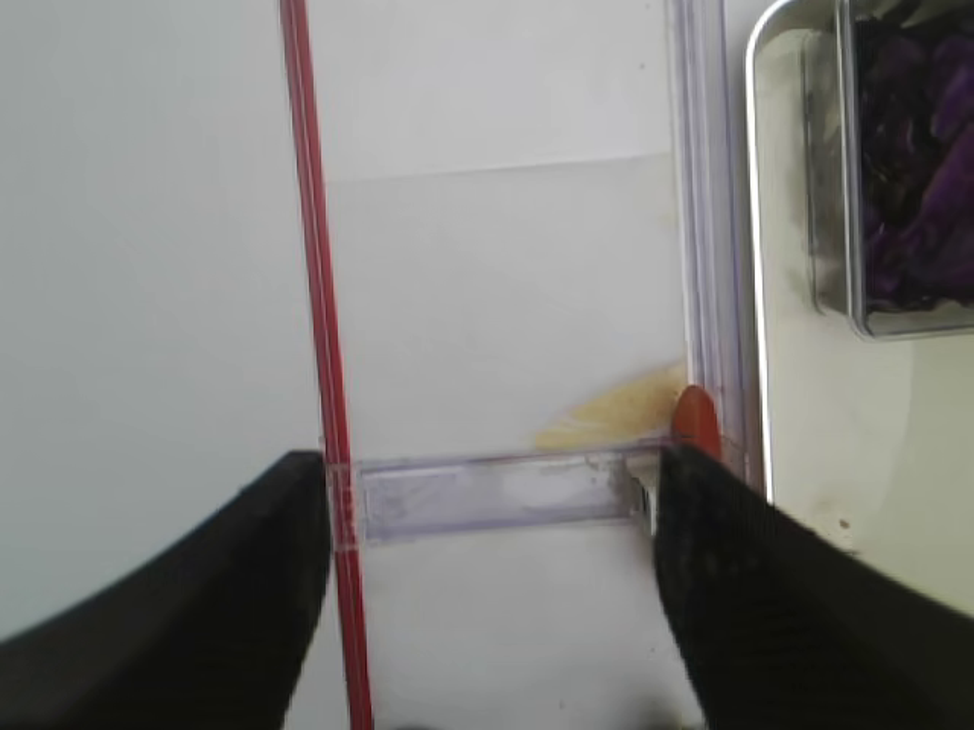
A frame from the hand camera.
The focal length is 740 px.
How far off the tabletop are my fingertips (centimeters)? ~21.1 centimeters
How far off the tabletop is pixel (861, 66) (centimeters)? ~2.8 centimeters
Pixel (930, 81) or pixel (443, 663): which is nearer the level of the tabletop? Pixel (443, 663)
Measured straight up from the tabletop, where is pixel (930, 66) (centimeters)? ~2.8 centimeters
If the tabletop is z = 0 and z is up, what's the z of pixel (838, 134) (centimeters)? ~2.8 centimeters
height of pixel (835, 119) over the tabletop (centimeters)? ~2.5 centimeters
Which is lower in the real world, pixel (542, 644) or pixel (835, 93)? Pixel (542, 644)
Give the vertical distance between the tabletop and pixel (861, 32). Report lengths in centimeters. ~3.2 centimeters
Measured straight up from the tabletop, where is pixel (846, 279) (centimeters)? ~3.2 centimeters
